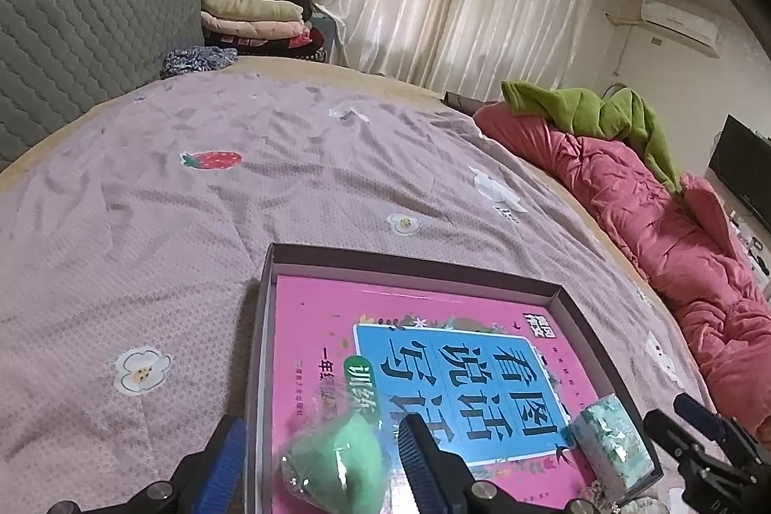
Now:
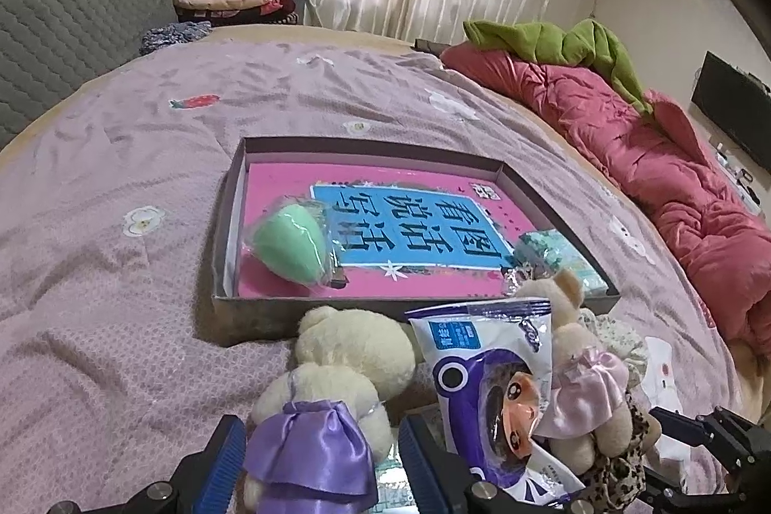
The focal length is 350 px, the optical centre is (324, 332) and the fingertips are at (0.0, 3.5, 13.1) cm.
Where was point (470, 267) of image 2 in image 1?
[528, 456]
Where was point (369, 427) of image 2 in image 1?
out of view
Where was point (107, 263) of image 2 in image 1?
[96, 429]
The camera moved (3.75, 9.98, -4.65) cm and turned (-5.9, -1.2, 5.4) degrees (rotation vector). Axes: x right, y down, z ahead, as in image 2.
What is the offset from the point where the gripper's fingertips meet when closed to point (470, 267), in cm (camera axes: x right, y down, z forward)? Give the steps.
Same point in image 1: (528, 456)
Lens distortion: too large to triangulate
Depth ≈ 24.8 cm
Right of the camera ≈ 11.1 cm
Down from the camera ≈ -5.0 cm
Offset = (right, down, depth) - fingertips = (11.1, -5.0, 24.8) - (0.0, 3.5, 13.1) = (11.1, -8.5, 11.7) cm
Between the fingers? no
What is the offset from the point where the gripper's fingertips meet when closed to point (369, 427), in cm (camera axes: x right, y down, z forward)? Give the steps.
Same point in image 1: out of view, so can't triangulate
Depth ≈ 13.6 cm
Right of the camera = (x - centre x) · depth / focal length = (369 - 324) · 13.6 / 350 = 1.7 cm
Down from the camera = (y - centre y) · depth / focal length = (427 - 332) · 13.6 / 350 = 3.7 cm
Offset = (right, down, depth) - fingertips = (1.7, 3.7, 13.6) - (0.0, 3.5, 13.1) = (1.7, 0.2, 0.5) cm
Between the fingers? yes
